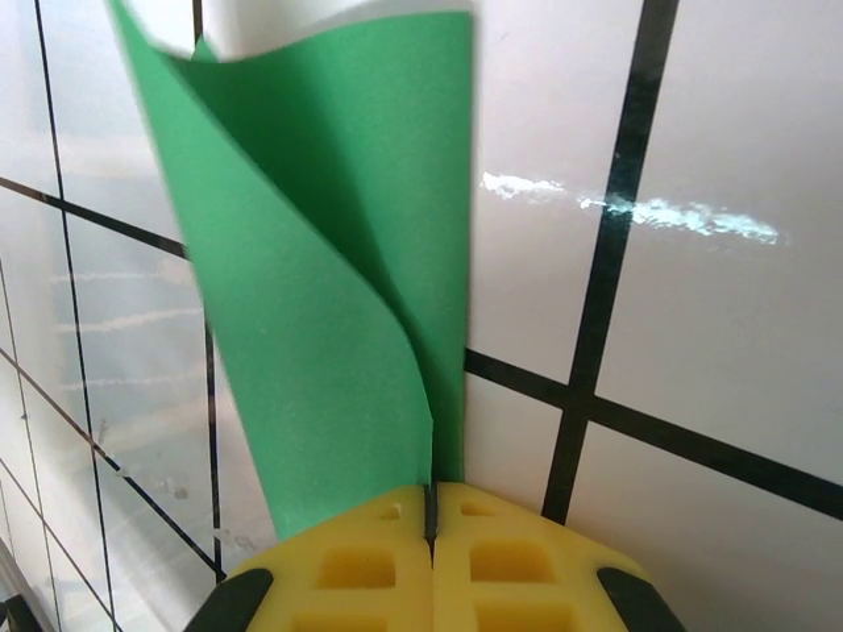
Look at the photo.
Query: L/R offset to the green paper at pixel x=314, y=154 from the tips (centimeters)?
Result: The side-to-side move that centers the gripper on the green paper at pixel x=314, y=154 is 2.0cm to the left.
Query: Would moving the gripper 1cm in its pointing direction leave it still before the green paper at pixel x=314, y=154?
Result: Yes
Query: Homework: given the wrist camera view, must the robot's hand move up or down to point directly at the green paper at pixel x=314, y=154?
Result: In the wrist camera frame, the gripper points at the green paper at pixel x=314, y=154 by going up.
